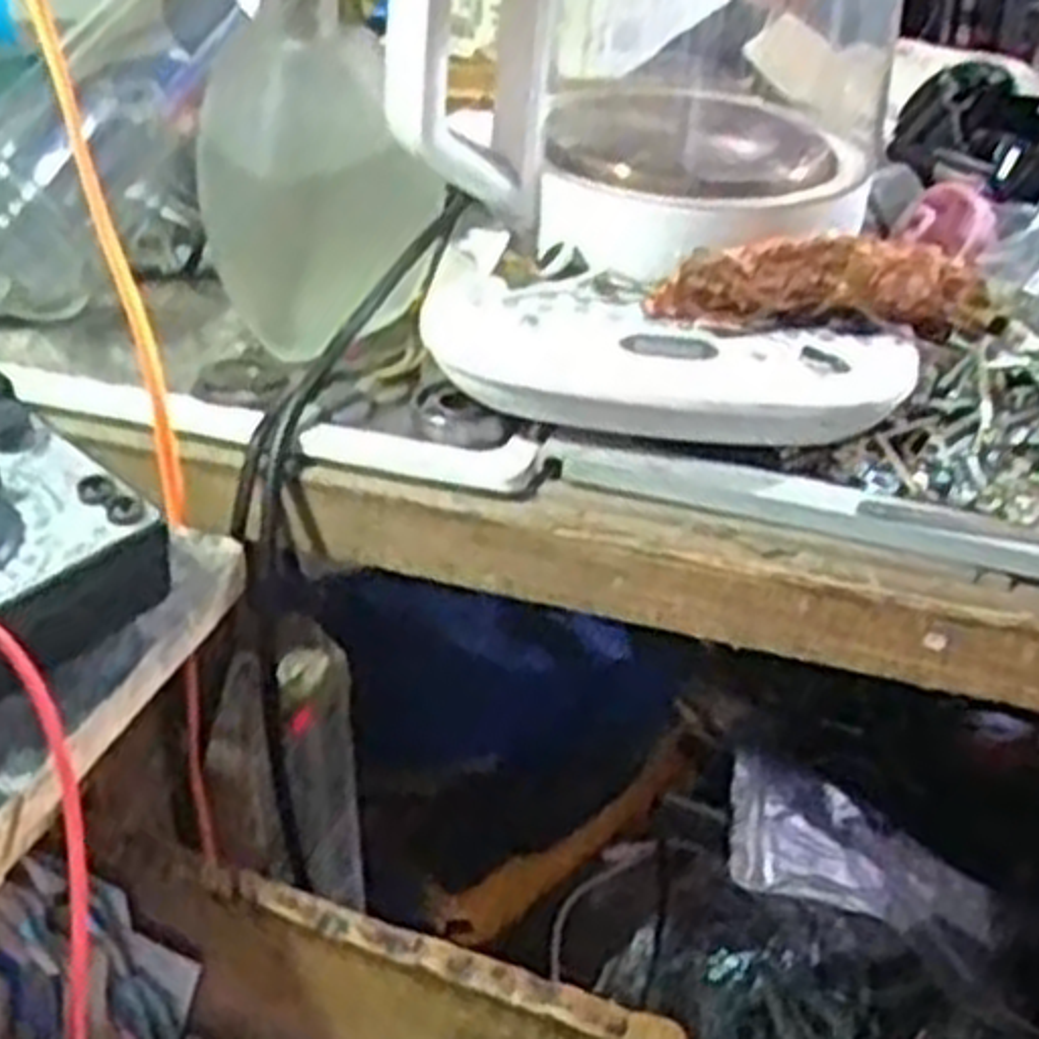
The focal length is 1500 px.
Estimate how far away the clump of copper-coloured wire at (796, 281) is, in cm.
52.2
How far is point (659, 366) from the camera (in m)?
0.491
